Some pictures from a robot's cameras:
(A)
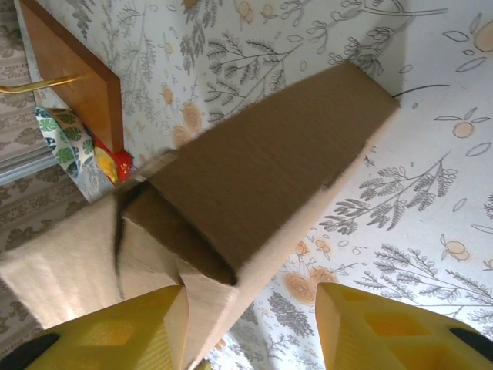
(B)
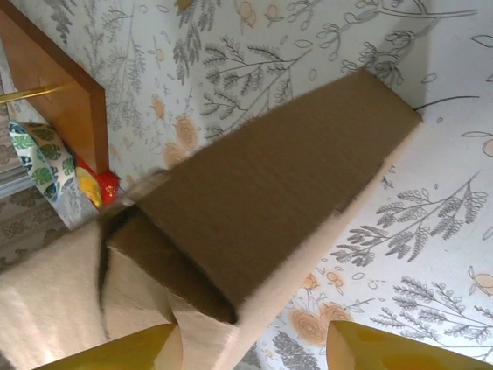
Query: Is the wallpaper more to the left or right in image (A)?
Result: right
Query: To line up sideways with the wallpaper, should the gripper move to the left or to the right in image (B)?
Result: right
